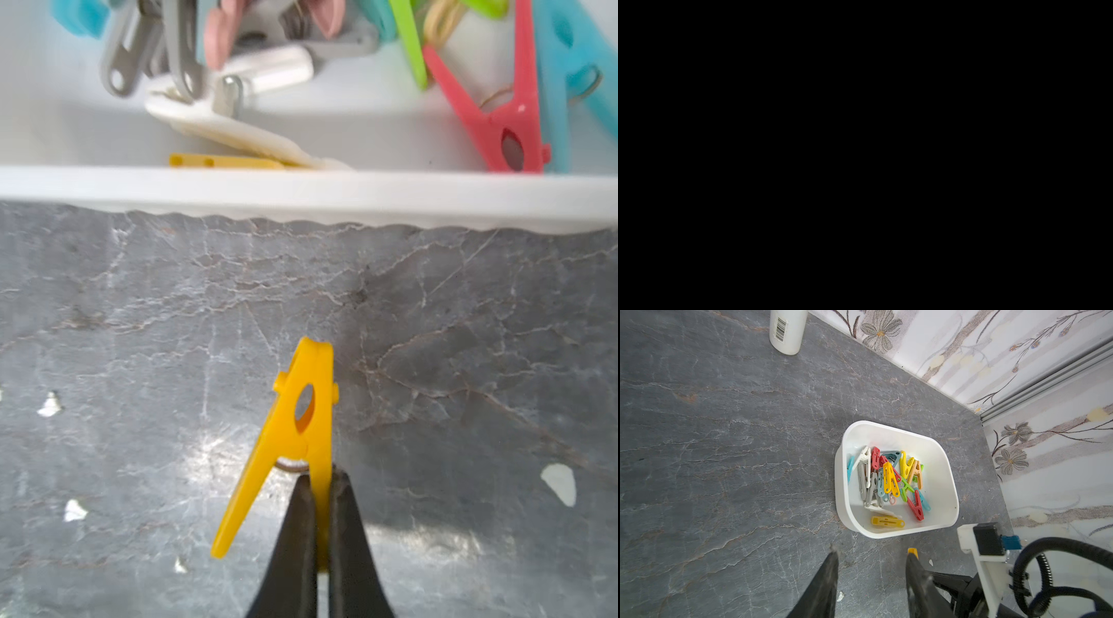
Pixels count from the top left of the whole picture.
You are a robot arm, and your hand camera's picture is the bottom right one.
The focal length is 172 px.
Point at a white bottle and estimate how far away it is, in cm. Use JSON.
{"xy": [786, 330], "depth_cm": 27.0}
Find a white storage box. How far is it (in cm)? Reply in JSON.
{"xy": [887, 429], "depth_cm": 29.7}
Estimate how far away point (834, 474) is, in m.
0.272
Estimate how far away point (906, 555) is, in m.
0.312
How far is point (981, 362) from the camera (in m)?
0.551
